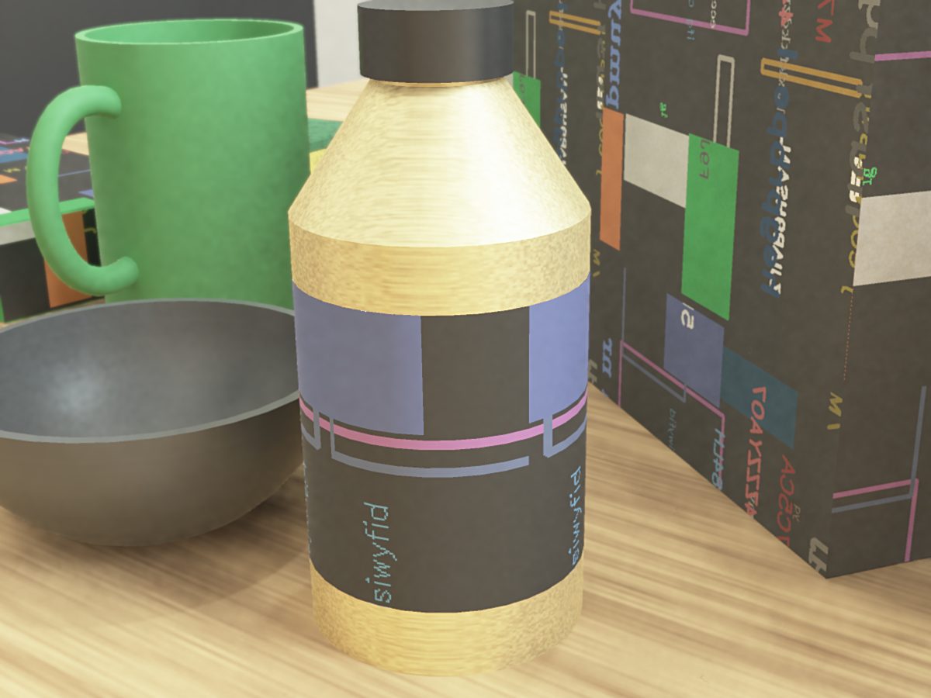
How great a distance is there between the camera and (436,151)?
0.23m

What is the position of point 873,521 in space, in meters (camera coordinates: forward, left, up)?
(0.293, -0.093, -0.040)

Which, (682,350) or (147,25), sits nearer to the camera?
(682,350)

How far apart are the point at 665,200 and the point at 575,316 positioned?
0.348ft

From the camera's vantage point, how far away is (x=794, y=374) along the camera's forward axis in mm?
295

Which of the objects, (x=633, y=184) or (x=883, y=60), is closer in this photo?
(x=883, y=60)

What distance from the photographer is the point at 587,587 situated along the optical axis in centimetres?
29.3

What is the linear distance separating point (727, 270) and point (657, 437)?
68mm

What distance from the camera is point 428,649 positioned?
0.849ft

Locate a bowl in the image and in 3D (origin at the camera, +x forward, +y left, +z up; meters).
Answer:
(147, 392), at (0.365, 0.091, -0.013)

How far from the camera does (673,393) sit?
35.5cm

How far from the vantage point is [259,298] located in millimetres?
454

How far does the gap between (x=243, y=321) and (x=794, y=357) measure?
0.15 m

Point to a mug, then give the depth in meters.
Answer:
[181,160], 0.429 meters

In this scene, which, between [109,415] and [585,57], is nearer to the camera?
[109,415]

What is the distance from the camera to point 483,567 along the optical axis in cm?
25.3

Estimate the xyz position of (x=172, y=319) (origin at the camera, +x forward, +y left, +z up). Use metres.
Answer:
(0.367, 0.084, 0.009)

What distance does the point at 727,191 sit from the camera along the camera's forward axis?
0.31 meters

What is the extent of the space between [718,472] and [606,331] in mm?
72
